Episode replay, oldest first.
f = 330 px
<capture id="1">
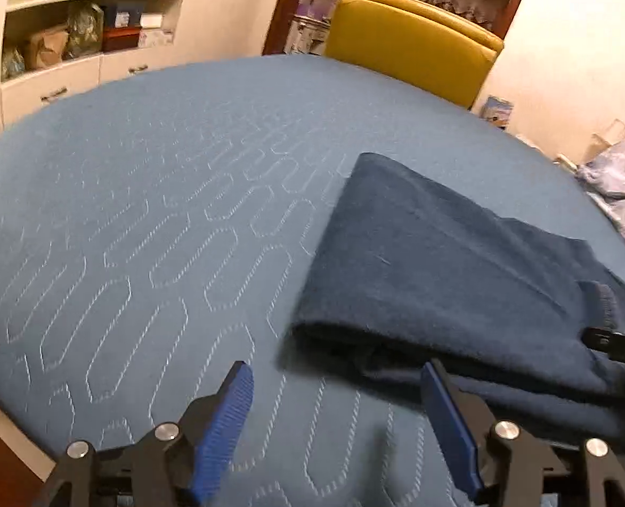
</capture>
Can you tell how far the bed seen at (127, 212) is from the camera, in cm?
~19.4cm
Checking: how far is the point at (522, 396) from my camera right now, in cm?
~13.3cm
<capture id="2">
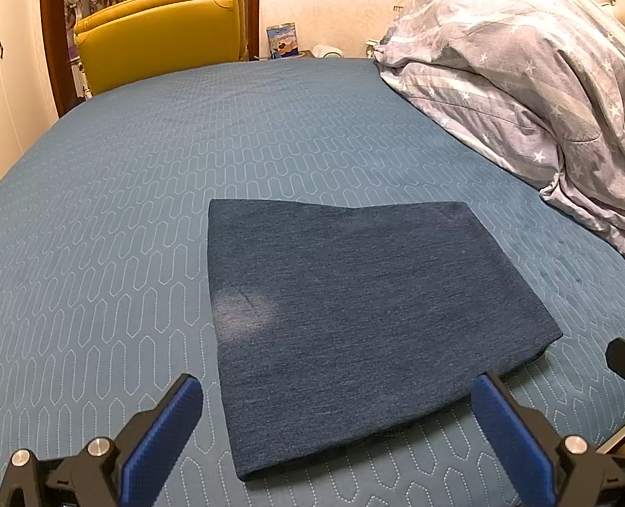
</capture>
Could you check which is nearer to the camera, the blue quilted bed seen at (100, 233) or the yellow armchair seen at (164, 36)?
the blue quilted bed
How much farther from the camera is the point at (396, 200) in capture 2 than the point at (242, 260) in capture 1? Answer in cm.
31.0cm
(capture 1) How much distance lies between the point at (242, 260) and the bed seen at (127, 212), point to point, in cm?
~9.1cm
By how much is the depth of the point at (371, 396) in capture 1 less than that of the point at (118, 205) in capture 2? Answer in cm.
34.9cm
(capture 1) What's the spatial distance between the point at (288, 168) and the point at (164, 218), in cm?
~13.0cm
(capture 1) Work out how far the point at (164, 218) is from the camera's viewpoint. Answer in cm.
~19.9cm
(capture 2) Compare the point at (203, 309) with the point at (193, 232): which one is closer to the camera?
the point at (203, 309)
